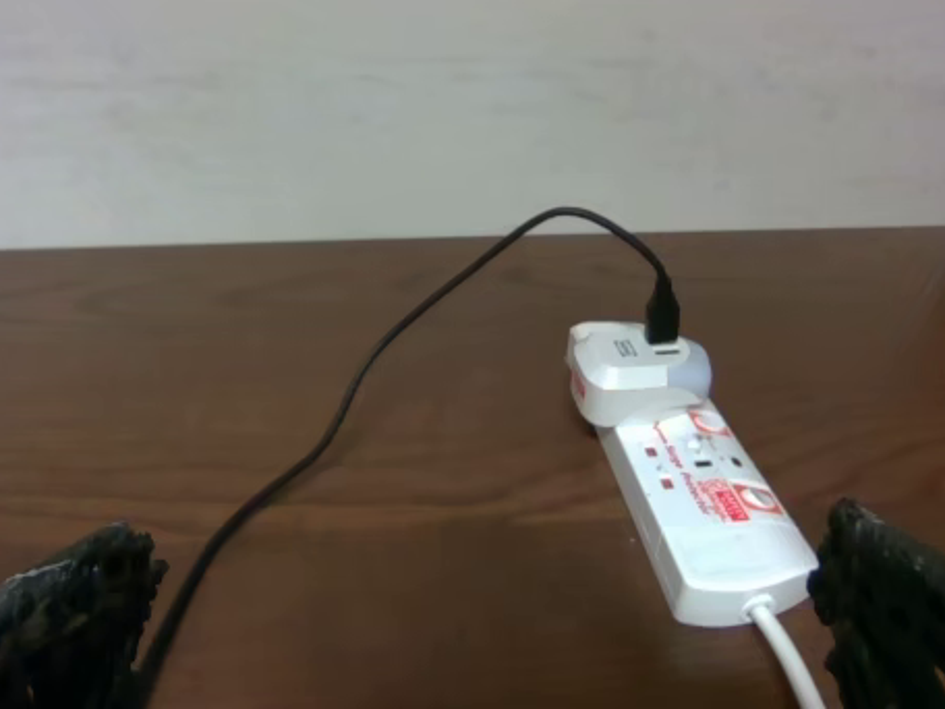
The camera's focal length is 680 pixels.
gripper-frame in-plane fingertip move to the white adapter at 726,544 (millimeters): right: 109 and down: 127
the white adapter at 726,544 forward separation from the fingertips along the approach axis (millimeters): 149
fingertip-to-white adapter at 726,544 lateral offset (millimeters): right: 109
